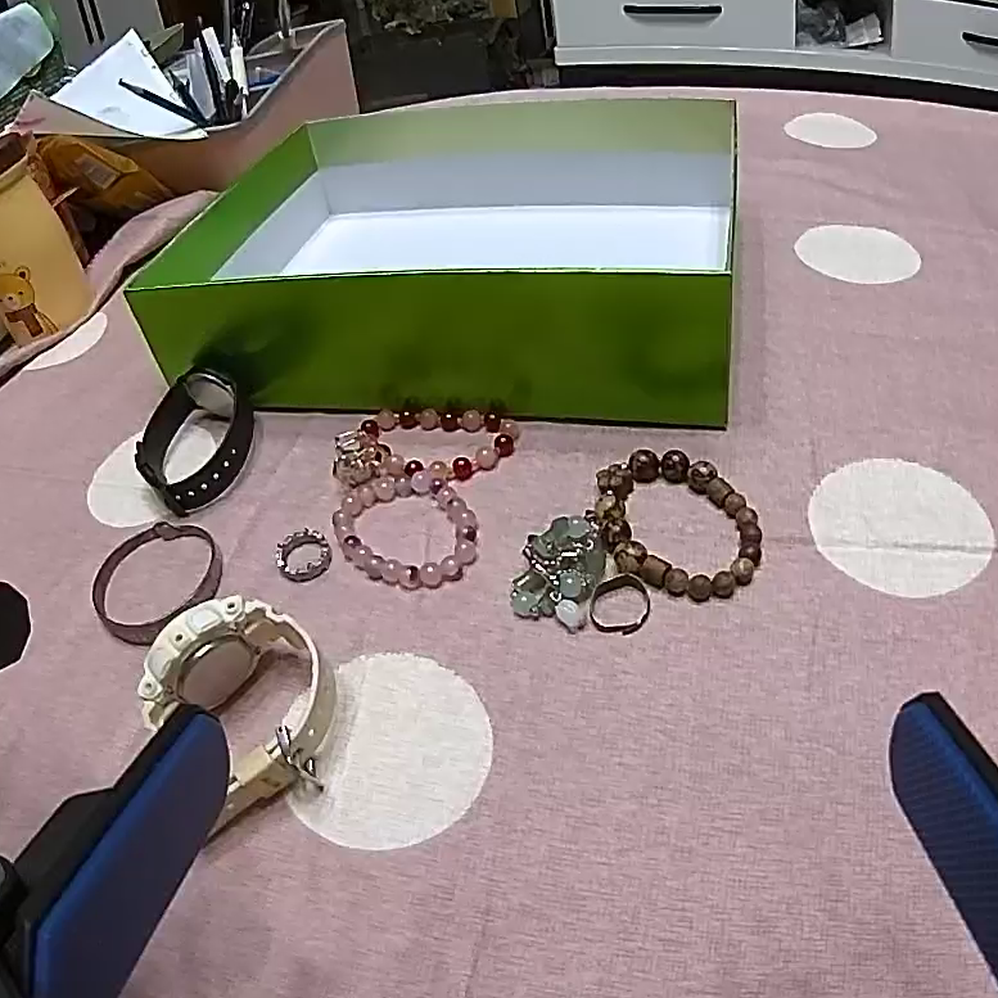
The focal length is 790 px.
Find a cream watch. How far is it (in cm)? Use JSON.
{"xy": [235, 673], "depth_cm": 24.1}
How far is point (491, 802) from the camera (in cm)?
21.8
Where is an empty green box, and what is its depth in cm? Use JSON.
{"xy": [447, 346], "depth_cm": 31.2}
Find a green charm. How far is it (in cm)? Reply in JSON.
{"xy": [556, 570], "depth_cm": 26.8}
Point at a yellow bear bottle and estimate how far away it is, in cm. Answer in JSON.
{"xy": [22, 249], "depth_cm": 40.8}
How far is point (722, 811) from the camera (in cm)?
20.9
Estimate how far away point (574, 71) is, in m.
1.840
